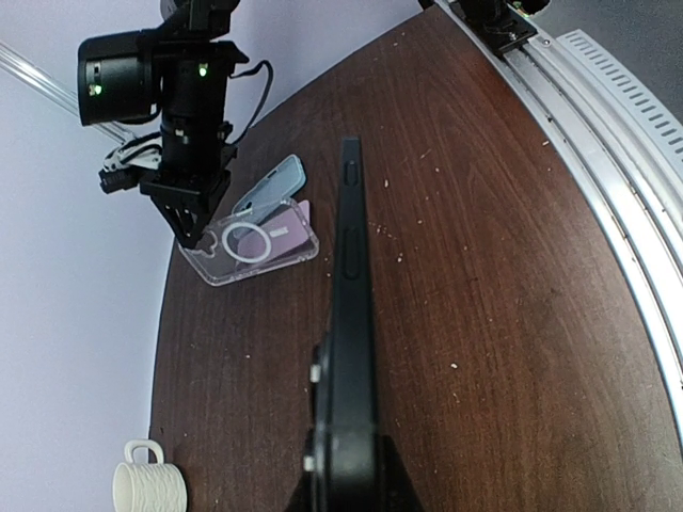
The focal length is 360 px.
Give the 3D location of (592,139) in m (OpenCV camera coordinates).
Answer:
(0.227, -0.120, 0.270)

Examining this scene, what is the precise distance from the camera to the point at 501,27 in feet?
1.234

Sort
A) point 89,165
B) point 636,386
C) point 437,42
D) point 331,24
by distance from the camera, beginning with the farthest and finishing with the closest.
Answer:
point 89,165 → point 331,24 → point 437,42 → point 636,386

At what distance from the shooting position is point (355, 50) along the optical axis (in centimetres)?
62.8

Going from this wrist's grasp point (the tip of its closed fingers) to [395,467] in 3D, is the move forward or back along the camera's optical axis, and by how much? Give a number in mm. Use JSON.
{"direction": "back", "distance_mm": 18}

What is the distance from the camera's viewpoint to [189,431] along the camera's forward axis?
0.454 metres

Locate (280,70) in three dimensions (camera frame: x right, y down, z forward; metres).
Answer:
(-0.145, -0.404, 0.654)

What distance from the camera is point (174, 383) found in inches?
20.60

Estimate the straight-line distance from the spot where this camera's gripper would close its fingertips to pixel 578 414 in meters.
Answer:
0.204

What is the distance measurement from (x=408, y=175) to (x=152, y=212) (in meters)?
0.638

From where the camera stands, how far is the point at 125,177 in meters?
0.301

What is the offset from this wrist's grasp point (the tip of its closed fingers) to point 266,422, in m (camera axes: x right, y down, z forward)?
(-0.097, 0.124, 0.283)

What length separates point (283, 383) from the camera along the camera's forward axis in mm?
383

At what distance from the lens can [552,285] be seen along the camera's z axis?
0.255 meters

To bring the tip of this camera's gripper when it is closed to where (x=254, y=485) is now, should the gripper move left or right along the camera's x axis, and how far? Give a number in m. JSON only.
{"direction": "left", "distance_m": 0.111}

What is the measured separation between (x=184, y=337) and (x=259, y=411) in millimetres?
245

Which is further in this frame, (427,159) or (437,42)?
(437,42)

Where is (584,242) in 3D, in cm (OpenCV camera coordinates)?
(18.9, -2.0, 24.9)

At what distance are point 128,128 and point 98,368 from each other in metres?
0.567

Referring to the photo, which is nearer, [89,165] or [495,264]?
[495,264]

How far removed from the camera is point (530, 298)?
263 mm

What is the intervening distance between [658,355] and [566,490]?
0.115m

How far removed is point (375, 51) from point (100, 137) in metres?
0.654

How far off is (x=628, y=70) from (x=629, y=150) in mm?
114

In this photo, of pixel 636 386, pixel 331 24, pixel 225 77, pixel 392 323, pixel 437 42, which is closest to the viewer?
pixel 636 386

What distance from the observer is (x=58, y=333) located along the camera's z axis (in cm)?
47.8

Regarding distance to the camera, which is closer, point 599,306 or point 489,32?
point 599,306
